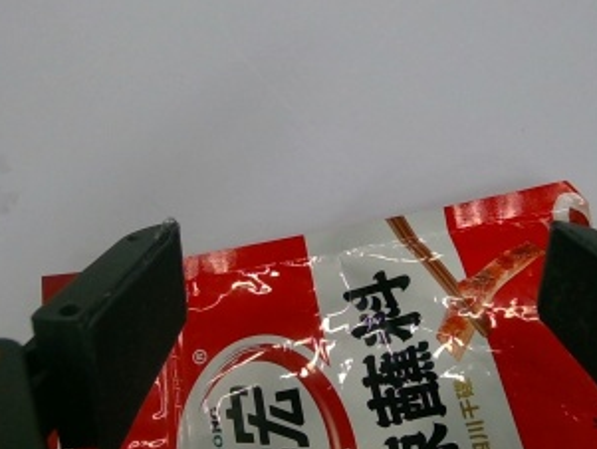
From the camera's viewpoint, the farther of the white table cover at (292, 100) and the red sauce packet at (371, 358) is the white table cover.
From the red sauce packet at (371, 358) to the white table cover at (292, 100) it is 13 cm.
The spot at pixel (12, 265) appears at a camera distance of 20 cm.
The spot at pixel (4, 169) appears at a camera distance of 22 cm.
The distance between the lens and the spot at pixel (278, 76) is 23 cm.
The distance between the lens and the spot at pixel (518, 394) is 14 cm.
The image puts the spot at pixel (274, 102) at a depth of 22 cm.
